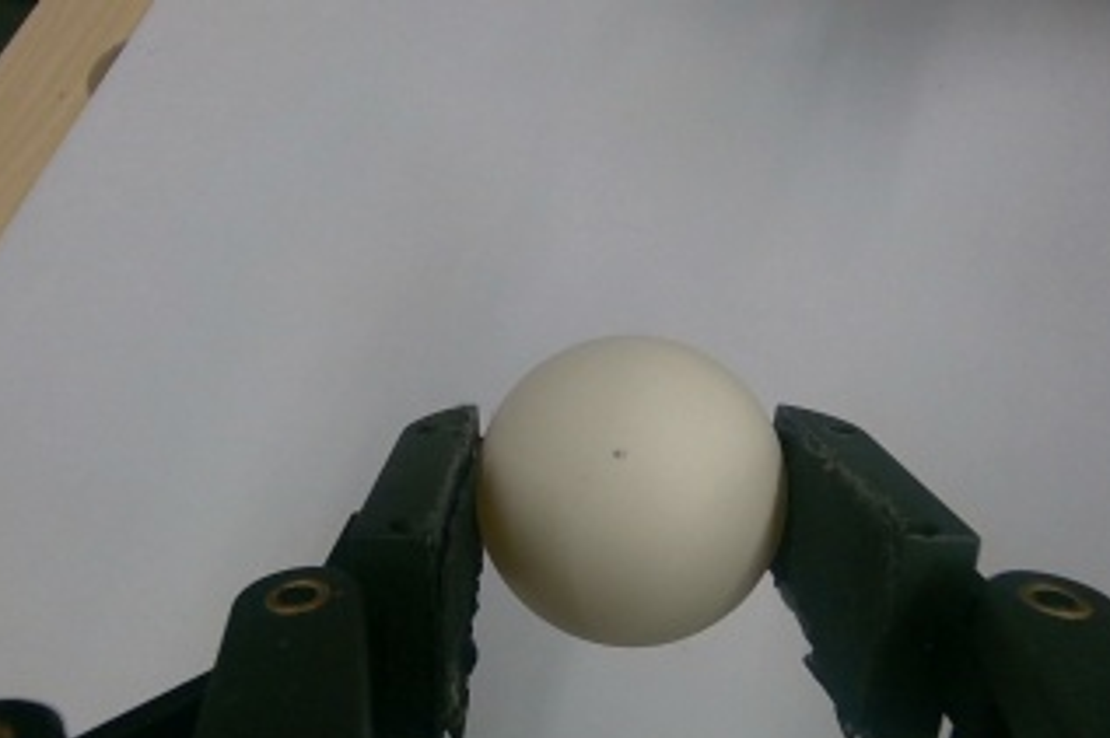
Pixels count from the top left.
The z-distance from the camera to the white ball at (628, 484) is 7.3 centimeters.
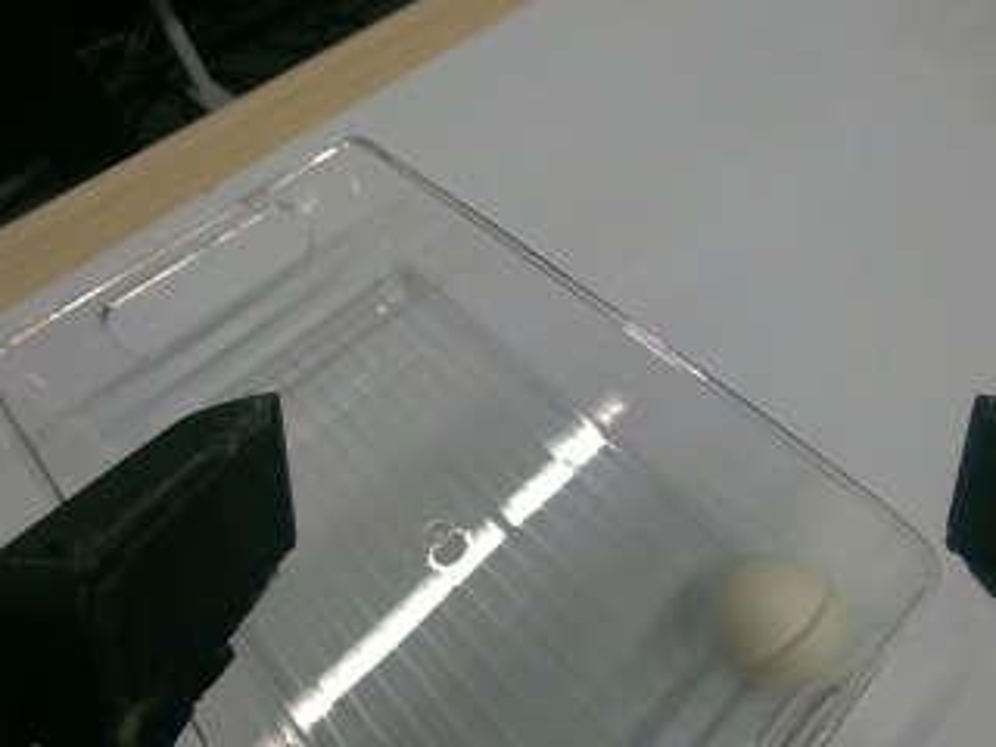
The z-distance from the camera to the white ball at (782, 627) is 19.1 centimeters.
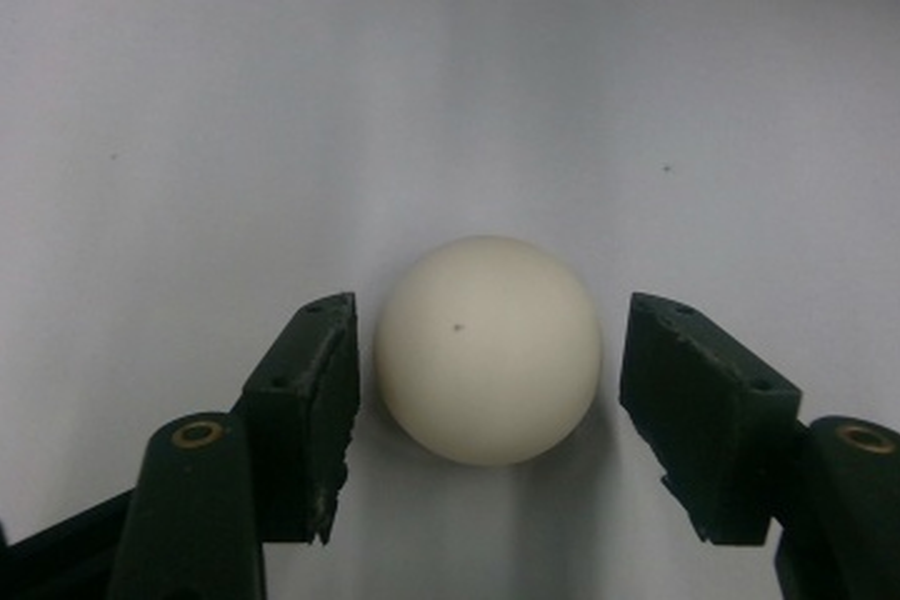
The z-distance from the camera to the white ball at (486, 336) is 8.0 centimeters.
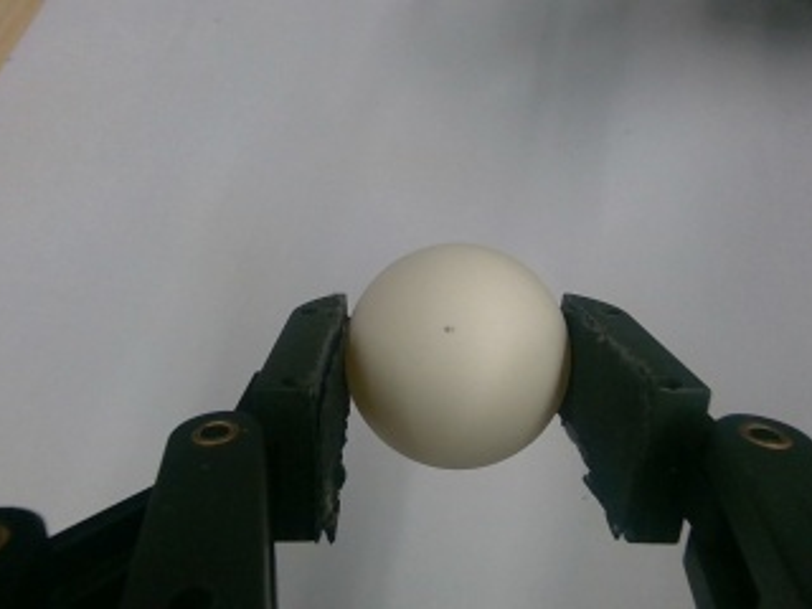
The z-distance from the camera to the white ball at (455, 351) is 7.2 centimeters.
